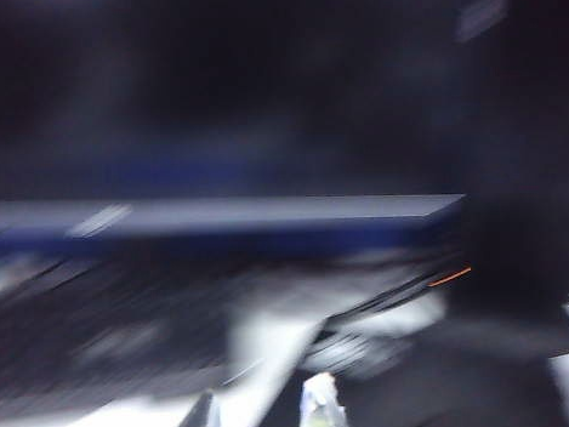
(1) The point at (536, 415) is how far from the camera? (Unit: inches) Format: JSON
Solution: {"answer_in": 18.1}
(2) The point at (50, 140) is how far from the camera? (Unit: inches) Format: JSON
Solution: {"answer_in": 18.9}
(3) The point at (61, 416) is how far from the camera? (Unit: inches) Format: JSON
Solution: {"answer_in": 18.4}
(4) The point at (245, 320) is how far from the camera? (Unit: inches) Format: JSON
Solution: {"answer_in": 23.6}
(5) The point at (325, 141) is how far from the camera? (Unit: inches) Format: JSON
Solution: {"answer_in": 19.1}
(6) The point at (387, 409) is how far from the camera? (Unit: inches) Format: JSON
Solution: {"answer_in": 18.8}
